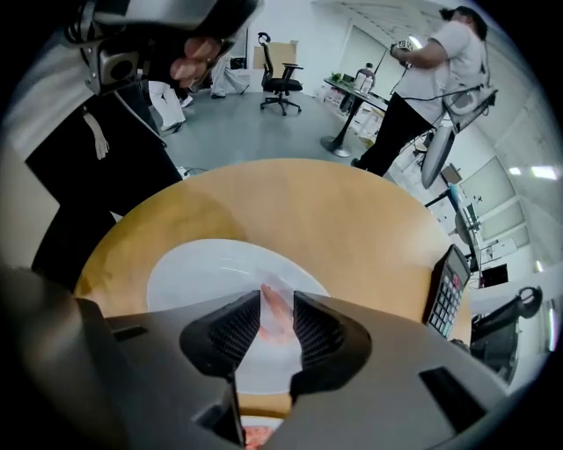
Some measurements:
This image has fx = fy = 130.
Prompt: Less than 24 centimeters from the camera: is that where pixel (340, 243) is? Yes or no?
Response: Yes

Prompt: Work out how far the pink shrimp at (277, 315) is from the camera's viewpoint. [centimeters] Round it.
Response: 10 centimeters

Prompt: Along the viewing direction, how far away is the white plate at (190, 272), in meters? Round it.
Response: 0.10 meters

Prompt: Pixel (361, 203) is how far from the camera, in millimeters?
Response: 170 millimeters

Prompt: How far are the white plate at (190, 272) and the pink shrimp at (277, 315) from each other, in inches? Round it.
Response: 3 inches

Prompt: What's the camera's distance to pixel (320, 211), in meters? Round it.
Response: 0.15 meters

